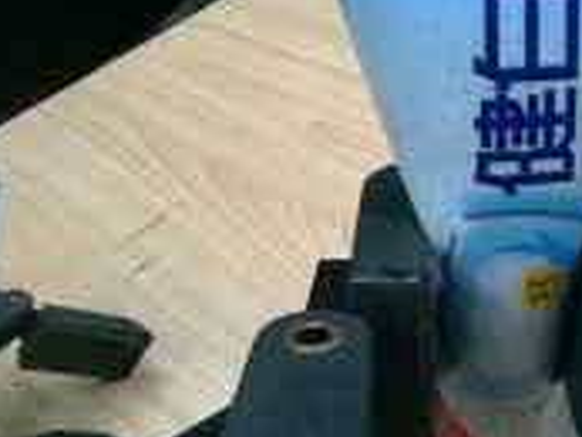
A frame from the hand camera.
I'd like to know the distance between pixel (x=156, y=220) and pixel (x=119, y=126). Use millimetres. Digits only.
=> 92
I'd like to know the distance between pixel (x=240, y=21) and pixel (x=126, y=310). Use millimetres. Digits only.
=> 243
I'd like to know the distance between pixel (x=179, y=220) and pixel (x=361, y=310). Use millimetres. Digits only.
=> 287
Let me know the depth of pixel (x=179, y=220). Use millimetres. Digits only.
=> 358
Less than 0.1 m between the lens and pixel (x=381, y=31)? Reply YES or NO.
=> YES
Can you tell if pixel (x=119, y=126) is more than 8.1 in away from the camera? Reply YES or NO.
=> YES
